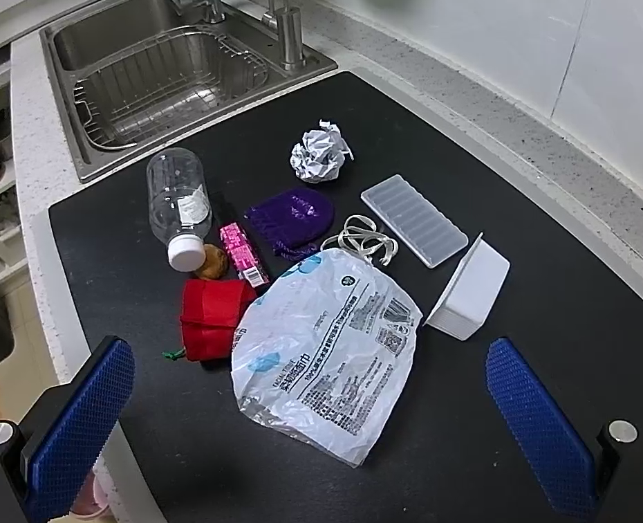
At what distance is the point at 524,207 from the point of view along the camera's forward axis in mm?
417

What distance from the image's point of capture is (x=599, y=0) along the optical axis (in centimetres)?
27.5

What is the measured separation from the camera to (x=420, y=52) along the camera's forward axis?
502mm

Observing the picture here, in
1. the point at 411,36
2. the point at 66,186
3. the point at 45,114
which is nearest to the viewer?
the point at 66,186

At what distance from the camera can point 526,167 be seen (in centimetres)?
45.1

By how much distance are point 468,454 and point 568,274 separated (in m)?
0.202

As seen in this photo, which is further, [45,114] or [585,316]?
[45,114]

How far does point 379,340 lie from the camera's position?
0.284m

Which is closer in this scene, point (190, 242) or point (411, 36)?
point (190, 242)

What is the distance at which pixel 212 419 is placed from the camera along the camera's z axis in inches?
11.93

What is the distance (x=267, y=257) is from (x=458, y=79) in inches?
12.75

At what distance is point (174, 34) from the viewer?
70.7cm

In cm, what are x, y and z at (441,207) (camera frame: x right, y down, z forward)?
(12.2, -5.3, 42.0)

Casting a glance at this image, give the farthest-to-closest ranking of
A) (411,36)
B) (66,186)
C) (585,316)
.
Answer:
1. (411,36)
2. (66,186)
3. (585,316)

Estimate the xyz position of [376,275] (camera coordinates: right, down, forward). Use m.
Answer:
(0.042, 0.011, 0.321)

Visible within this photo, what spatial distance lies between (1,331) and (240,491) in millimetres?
1344

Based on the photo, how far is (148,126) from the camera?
0.738 meters

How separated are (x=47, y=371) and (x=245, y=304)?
1.228 meters

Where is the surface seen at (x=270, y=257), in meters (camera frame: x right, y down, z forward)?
(-0.047, -0.004, 0.389)

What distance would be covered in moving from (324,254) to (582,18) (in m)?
0.337

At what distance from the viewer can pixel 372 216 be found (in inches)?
16.36

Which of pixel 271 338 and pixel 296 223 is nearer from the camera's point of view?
pixel 271 338

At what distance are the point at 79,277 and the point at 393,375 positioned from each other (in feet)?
1.019
